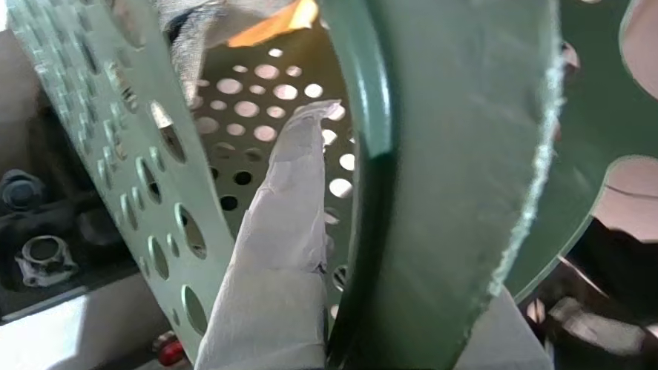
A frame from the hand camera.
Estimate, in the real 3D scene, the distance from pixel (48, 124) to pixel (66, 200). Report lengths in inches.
5 inches
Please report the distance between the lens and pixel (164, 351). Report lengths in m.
0.39 meters
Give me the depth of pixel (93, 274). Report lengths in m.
0.28 meters
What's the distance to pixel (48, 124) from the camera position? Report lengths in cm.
39 centimeters
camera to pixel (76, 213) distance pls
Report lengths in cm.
31 centimeters
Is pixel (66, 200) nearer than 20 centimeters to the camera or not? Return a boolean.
False
